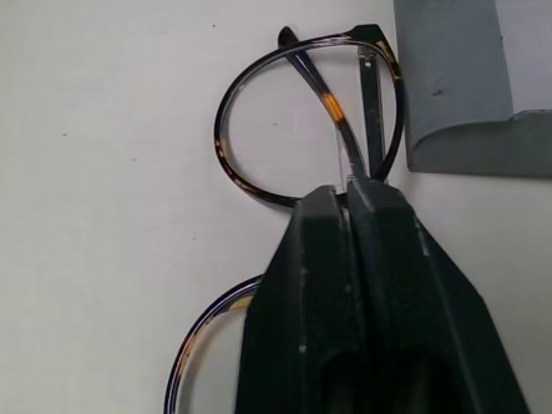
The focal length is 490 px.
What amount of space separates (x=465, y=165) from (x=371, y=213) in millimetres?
58

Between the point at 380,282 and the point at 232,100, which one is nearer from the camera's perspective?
the point at 380,282

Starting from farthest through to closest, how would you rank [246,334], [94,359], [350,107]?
[350,107], [94,359], [246,334]

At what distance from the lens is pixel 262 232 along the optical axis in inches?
4.79

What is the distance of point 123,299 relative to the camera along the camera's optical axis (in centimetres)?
11.4

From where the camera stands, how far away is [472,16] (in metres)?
0.12

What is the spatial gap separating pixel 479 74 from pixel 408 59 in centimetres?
2.3

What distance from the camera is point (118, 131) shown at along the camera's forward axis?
5.09 inches

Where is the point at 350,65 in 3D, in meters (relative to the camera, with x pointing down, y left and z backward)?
(-0.041, -0.022, -0.139)

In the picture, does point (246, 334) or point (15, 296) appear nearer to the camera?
point (246, 334)

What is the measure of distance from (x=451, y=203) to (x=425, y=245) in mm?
57

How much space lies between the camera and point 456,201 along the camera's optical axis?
12.3cm

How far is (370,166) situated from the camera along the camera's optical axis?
12.6cm

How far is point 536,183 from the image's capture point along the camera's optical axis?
125 mm

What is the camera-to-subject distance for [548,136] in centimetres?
11.1

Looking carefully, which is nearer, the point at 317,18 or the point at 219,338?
the point at 219,338

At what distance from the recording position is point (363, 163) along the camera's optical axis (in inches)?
4.98

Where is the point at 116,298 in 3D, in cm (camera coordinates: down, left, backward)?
(2.1, 3.6, -11.4)

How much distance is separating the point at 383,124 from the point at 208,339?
71 mm

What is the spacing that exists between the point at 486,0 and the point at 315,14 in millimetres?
50

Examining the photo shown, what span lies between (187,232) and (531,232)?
8.4cm

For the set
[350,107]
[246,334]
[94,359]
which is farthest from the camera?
[350,107]

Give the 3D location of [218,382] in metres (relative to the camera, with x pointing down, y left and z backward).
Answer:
(0.038, 0.012, -0.109)
